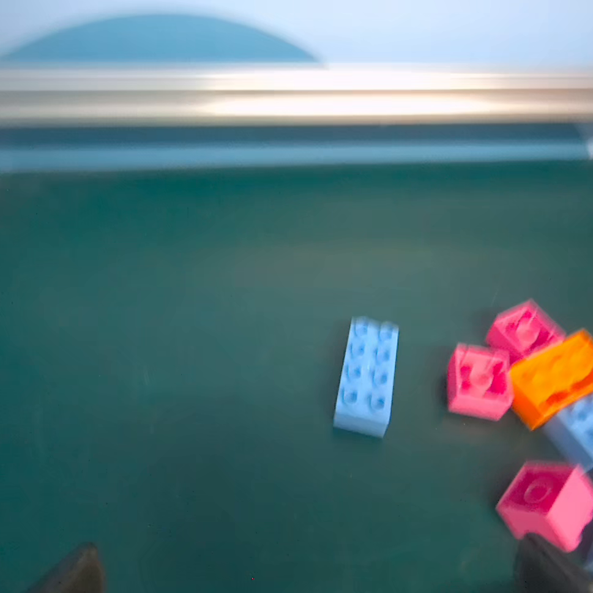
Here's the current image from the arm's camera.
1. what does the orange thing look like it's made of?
shiny plastic
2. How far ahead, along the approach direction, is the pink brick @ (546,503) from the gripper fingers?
The pink brick @ (546,503): 0.081 meters.
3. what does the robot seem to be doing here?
it seems to be picking up or sorting small toy bricks on a dark green surface.
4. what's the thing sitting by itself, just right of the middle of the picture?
a light blue toy brick
